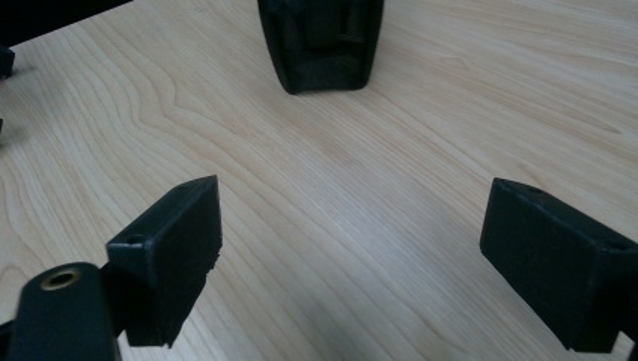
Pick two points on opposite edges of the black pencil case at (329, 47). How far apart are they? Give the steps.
Real span ≈ 6.5 cm
Endpoints: (268, 47), (375, 47)
Span in pixels = 375 - 268 = 107 px
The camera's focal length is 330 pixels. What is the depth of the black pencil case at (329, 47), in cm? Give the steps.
Depth = focal length * real span / span in pixels = 330 * 6.5 / 107 = 20.0 cm
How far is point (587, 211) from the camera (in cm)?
15.0
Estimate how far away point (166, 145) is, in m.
0.200
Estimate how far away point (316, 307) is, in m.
0.133
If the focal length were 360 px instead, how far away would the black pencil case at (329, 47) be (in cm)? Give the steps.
Depth = focal length * real span / span in pixels = 360 * 6.5 / 107 = 21.9 cm
